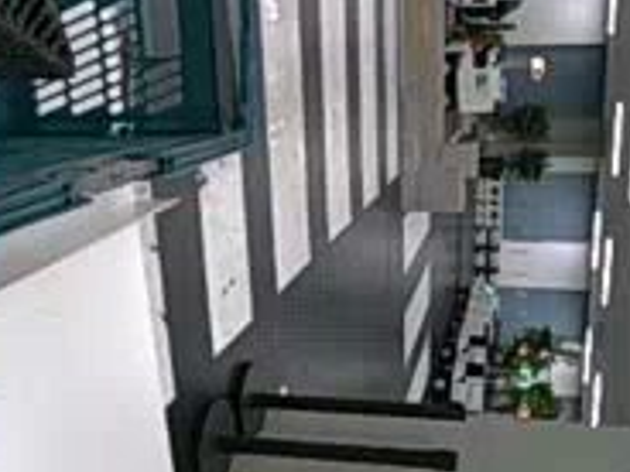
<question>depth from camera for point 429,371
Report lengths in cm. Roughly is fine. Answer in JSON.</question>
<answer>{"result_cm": 946}</answer>
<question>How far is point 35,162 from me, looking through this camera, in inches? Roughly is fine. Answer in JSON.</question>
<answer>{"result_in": 13}</answer>
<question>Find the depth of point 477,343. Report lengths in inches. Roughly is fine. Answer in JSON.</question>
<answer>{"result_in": 404}</answer>
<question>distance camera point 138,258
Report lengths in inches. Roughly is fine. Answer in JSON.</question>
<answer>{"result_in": 26}</answer>
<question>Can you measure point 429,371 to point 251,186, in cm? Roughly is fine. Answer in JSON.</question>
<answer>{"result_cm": 695}</answer>
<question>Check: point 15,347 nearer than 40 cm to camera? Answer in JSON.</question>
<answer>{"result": false}</answer>
